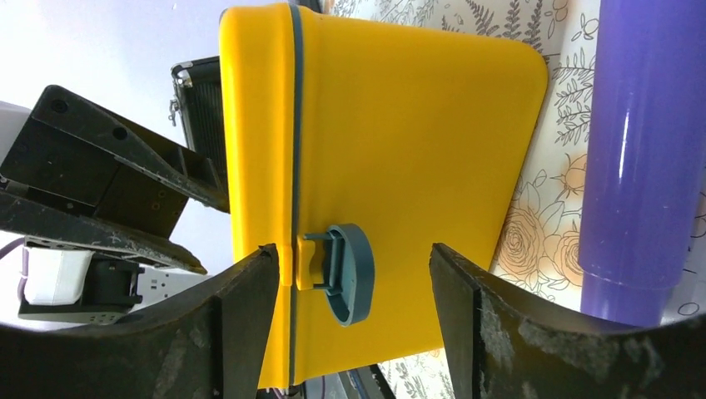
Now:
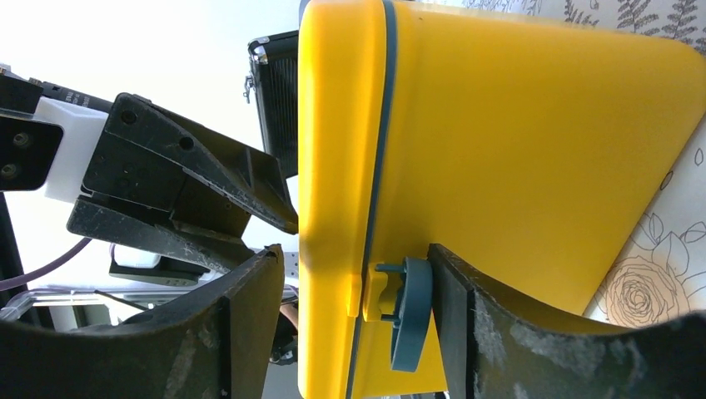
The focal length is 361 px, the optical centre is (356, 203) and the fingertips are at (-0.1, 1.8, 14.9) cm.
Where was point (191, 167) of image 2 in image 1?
[123, 155]
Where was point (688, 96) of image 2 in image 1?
[531, 83]
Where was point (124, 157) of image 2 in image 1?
[49, 147]
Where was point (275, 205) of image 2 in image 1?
[208, 189]
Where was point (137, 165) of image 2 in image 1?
[63, 156]
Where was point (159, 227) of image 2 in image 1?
[84, 217]
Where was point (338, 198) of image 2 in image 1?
[263, 175]
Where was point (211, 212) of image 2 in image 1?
[138, 212]
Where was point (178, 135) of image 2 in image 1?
[112, 125]
